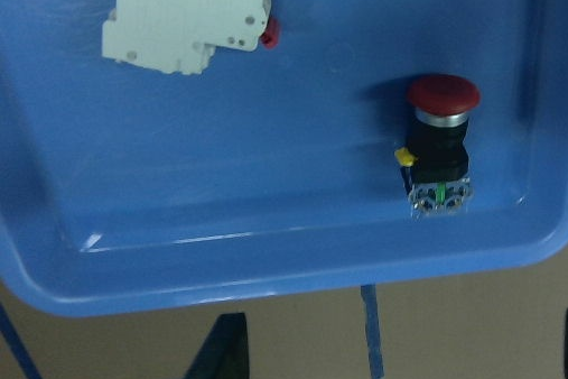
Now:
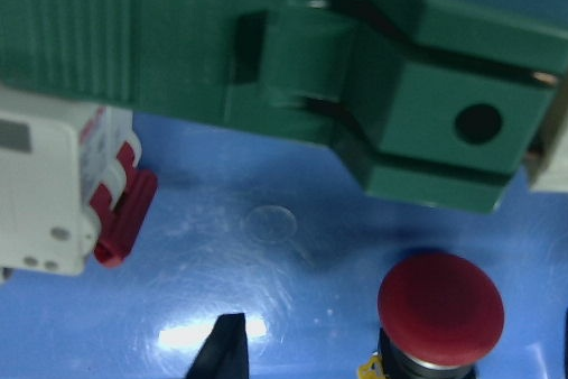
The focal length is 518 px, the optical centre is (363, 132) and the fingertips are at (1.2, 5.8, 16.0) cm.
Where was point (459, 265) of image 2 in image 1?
[450, 76]
